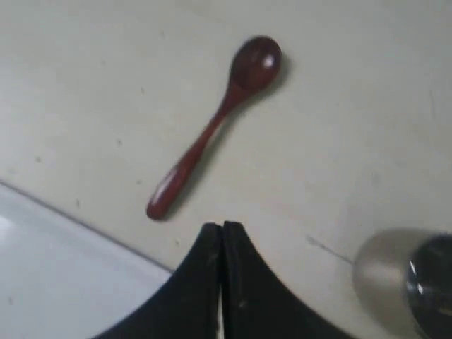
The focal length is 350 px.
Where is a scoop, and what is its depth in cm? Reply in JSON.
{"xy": [212, 131], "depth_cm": 29.0}
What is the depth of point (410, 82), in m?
0.330
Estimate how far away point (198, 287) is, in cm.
7.7
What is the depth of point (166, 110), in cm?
29.3
